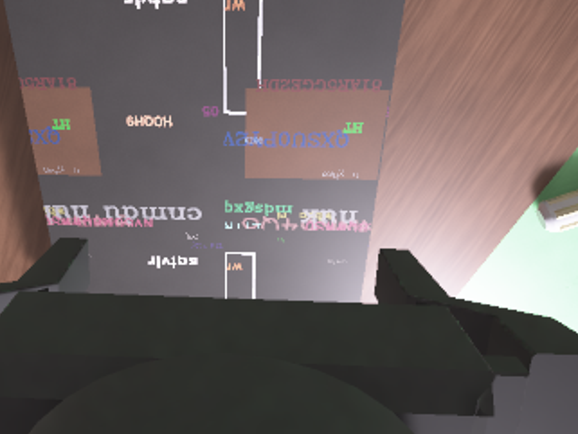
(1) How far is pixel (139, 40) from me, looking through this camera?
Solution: It's roughly 20.9 centimeters from the lens.
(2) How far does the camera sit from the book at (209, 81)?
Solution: Depth: 22.1 centimeters.
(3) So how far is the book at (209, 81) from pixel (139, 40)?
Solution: 3.3 centimeters or so.
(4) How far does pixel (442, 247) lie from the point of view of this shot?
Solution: Somewhere near 31.7 centimeters.
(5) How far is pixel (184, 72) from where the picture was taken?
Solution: Its depth is about 21.8 centimeters.
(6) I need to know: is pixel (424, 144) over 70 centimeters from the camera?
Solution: No.
